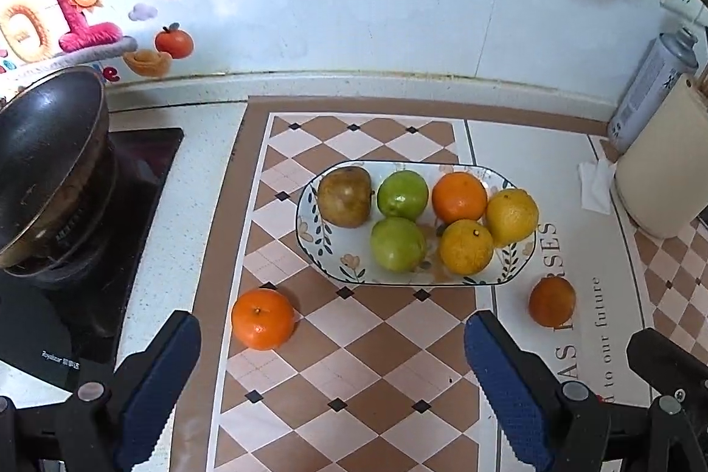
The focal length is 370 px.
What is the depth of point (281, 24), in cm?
45.4
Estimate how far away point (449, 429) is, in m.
0.309
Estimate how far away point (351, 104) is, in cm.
54.1
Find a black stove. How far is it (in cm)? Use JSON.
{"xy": [55, 327], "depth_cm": 36.5}
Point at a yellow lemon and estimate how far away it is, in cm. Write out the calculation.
Position in the image: (467, 242)
Edge pixels: (465, 219), (465, 275)
Size in pixels = 275 − 219 = 56 px
Physical size ≈ 5.6 cm
Distance from the camera = focal length × physical size ÷ size in pixels = 370 × 5.6 ÷ 56 = 37.0 cm
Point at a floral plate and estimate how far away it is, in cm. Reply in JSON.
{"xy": [339, 250], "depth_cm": 41.0}
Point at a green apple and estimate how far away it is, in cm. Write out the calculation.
Position in the image: (403, 193)
Edge pixels: (378, 189), (427, 198)
Size in pixels = √((427 − 378)² + (198 − 189)²) = 50 px
Physical size ≈ 5.4 cm
Distance from the camera = focal length × physical size ÷ size in pixels = 370 × 5.4 ÷ 50 = 40.0 cm
